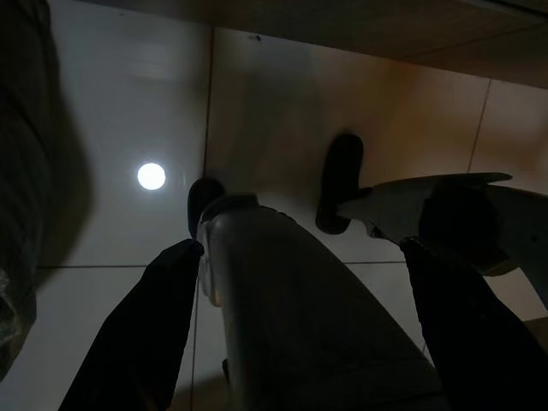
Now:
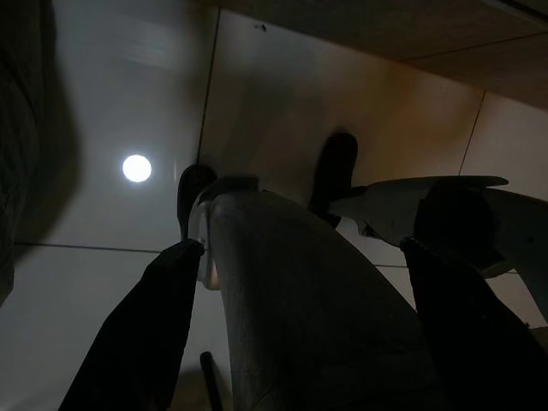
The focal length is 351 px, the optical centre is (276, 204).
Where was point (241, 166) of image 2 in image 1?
[247, 176]
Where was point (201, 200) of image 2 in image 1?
[203, 219]
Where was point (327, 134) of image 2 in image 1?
[331, 137]
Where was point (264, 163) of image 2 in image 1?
[270, 170]
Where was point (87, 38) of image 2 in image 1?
[89, 65]
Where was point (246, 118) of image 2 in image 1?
[248, 128]
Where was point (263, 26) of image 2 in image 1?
[257, 37]
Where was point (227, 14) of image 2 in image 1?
[221, 30]
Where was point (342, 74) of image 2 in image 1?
[341, 76]
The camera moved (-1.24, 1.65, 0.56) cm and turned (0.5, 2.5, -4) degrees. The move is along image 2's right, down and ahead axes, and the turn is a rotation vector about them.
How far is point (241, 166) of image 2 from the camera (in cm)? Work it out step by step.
Same point in image 1: (247, 176)
Lens distortion: small
Corrected for the turn = (247, 176) rotated by (-0.5, -2.5, 4) degrees = (233, 176)
Parallax in y = 176 - 166 = 10 px
Pixels from centre = 176 - 204 = -28 px
Depth = (focal length · move down - pixels from centre · move ahead) / parallax = (351 · 1.65 - (-28) · 0.56) / 10 = (579.15 - (-15.68)) / 10 = 594.83 / 10 = 59.5 cm
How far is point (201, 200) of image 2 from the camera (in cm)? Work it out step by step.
Same point in image 1: (203, 219)
Lens distortion: small
Corrected for the turn = (203, 219) rotated by (-0.5, -2.5, 4) degrees = (186, 217)
Parallax in y = 217 - 200 = 17 px
Pixels from centre = 217 - 204 = 13 px
Depth = (focal length · move down - pixels from centre · move ahead) / parallax = (351 · 1.65 - 13 · 0.56) / 17 = (579.15 - 7.28) / 17 = 571.87 / 17 = 33.6 cm
